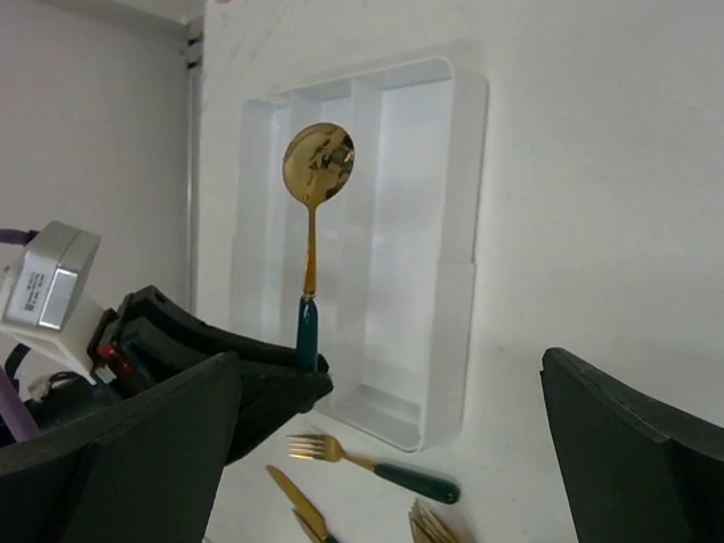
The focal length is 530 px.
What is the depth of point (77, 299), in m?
0.247
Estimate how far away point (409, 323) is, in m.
0.405
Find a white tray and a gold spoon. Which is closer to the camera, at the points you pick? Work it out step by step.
White tray: pixel (396, 233), depth: about 41.2 cm
Gold spoon: pixel (319, 154), depth: about 28.5 cm
Comparison: 28.5 < 41.2
Closer to the camera: gold spoon
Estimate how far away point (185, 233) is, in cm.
71.8
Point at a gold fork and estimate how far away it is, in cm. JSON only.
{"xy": [305, 445], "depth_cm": 50.4}
